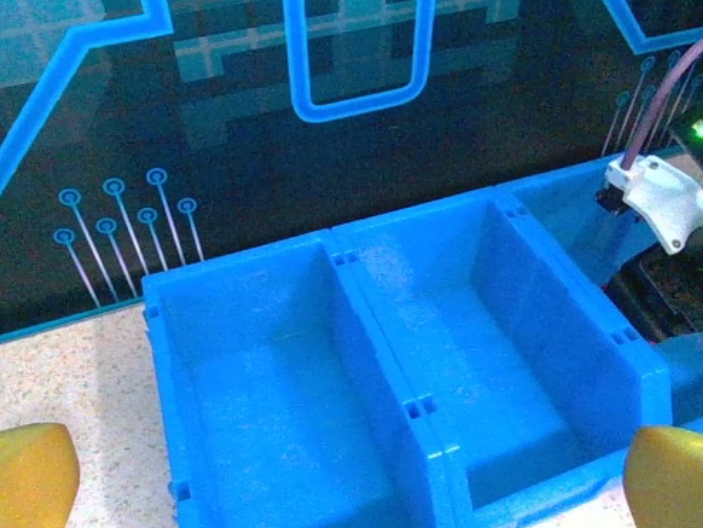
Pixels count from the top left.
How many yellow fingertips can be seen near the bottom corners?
Two fingertips

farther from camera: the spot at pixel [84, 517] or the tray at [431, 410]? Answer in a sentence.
Comparing how far the spot at pixel [84, 517] and the tray at [431, 410] are from the camera, the farther is the spot at pixel [84, 517].

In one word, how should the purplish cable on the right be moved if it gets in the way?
Gently

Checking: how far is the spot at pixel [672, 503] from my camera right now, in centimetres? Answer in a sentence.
Seen from the camera, the spot at pixel [672, 503] lies at a depth of 8.2 cm.

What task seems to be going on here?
A gripper is being held over empty blue bins, perhaps ready to put something in them.

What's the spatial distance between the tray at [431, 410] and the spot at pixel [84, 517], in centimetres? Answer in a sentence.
The spot at pixel [84, 517] lies at a distance from the tray at [431, 410] of about 27.2 cm.

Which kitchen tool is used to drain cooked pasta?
A colander

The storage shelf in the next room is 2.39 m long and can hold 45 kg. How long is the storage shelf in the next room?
The storage shelf is 2.39 m long.

